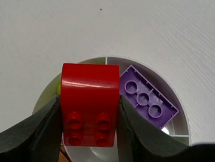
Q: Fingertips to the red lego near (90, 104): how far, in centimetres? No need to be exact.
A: 2 cm
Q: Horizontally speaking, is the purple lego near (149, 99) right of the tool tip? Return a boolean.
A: true
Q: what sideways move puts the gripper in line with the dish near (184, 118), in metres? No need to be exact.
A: right 0.08 m
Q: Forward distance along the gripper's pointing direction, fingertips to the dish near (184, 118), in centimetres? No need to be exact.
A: 2 cm
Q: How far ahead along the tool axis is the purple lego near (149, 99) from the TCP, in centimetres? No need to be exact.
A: 4 cm
